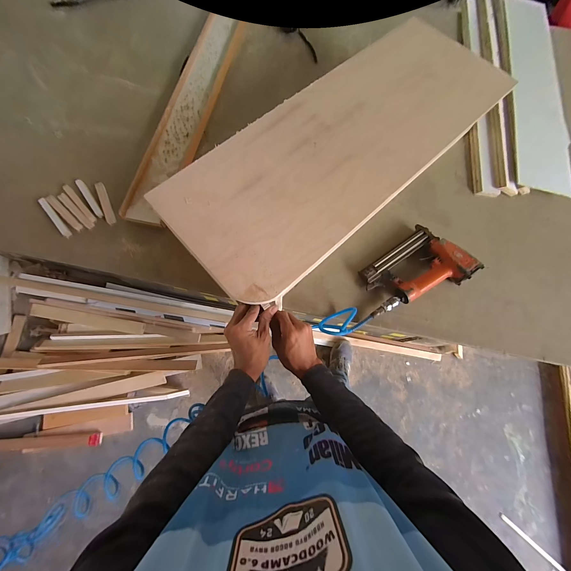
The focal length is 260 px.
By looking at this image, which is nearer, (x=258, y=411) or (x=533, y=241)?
(x=258, y=411)

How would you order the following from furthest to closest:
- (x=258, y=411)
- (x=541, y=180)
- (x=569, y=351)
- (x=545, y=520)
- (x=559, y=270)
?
(x=545, y=520) > (x=541, y=180) > (x=559, y=270) > (x=569, y=351) > (x=258, y=411)

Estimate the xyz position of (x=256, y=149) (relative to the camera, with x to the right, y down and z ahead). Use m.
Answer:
(-0.062, -0.286, 0.543)

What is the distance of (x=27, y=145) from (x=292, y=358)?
90.3 cm

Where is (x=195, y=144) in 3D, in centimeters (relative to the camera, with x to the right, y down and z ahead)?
(-25.3, -40.0, 72.8)

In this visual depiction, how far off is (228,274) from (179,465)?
288 mm

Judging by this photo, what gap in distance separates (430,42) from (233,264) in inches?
30.00

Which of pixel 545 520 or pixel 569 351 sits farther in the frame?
pixel 545 520

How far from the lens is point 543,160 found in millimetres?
763

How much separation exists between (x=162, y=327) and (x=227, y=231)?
37.51 inches

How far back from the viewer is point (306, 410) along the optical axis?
0.49 metres

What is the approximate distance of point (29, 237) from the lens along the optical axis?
619 millimetres

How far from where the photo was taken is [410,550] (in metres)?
0.23

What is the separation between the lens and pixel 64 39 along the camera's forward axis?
0.79 meters

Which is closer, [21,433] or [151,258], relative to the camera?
[151,258]

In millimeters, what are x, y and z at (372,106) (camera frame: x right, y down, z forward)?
(202, -416, 598)

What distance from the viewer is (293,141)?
0.55 meters

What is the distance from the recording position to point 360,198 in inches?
20.29

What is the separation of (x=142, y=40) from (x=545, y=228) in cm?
132.8

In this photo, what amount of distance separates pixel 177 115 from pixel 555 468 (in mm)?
2086

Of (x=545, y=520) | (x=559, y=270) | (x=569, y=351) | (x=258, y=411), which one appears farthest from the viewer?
(x=545, y=520)

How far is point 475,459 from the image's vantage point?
119.6 centimetres

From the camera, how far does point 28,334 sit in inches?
50.56
